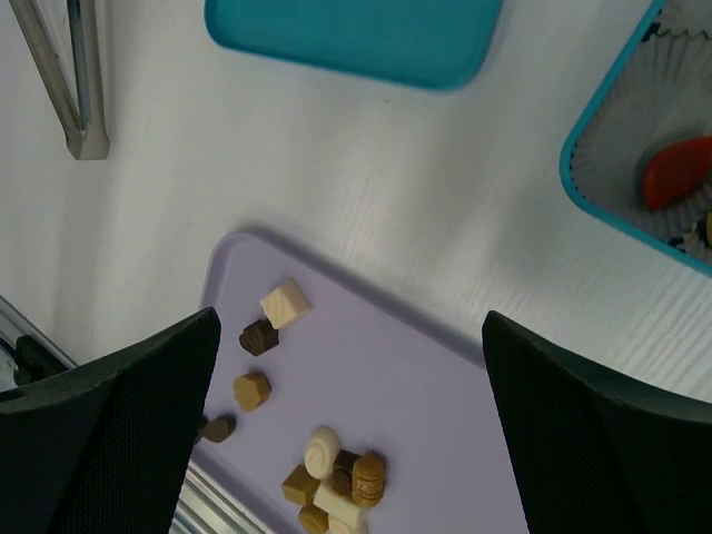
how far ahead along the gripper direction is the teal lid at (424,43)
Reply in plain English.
About 15.8 cm along the axis.
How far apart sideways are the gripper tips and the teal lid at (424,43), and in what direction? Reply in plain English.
Just about 3.8 cm to the right.
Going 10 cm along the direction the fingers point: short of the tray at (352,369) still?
No
